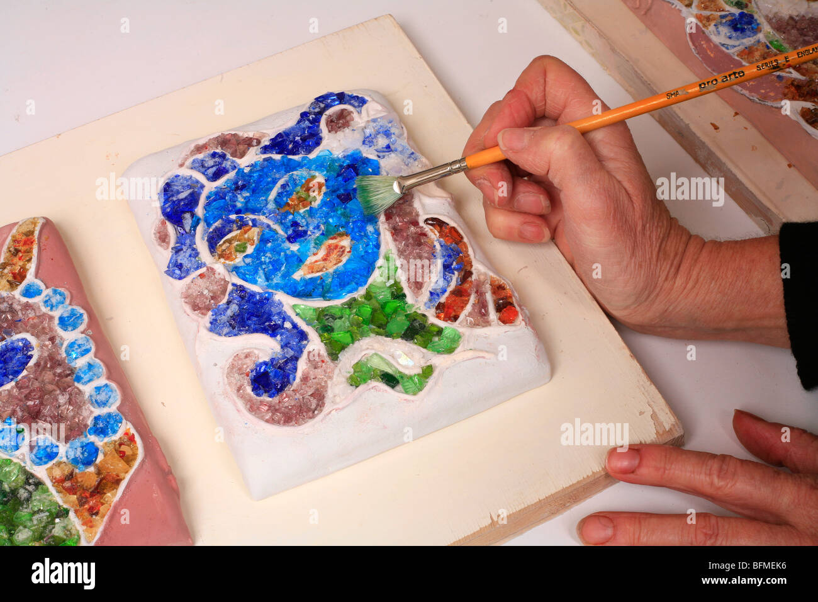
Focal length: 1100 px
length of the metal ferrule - 4 cm.
